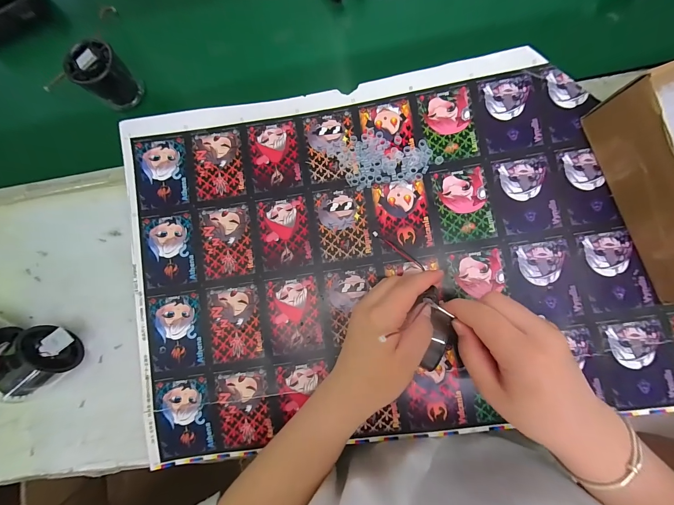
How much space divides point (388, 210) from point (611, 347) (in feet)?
0.852

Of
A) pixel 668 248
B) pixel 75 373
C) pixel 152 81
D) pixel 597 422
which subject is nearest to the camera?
pixel 597 422

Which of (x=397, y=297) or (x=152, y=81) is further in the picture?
(x=152, y=81)

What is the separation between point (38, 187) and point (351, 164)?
15.50 inches

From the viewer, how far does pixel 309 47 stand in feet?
1.311

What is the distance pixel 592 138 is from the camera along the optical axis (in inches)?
11.79

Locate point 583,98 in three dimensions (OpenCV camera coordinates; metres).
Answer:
(0.264, -0.165, 0.308)

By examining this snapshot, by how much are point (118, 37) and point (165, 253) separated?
0.964 feet

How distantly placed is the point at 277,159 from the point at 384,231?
14.9 centimetres

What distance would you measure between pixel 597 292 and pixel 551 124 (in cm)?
18.4

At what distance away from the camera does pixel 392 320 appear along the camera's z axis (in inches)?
9.06

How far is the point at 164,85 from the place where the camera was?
14.97 inches

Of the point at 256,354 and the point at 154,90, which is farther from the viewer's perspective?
the point at 154,90

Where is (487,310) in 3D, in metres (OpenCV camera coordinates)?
(0.113, 0.044, 0.216)

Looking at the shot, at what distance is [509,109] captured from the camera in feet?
1.037

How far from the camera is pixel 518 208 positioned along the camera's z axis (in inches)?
12.15

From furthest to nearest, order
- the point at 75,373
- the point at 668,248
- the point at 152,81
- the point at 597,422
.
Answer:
the point at 152,81 > the point at 75,373 > the point at 668,248 > the point at 597,422

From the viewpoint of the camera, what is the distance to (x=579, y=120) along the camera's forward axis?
30.7 centimetres

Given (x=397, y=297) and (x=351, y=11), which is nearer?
(x=397, y=297)

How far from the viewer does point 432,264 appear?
0.309 metres

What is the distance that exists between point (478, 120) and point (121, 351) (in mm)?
484

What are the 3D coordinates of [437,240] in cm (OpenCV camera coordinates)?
(10.9, -1.3, 31.1)

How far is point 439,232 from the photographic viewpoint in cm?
31.2
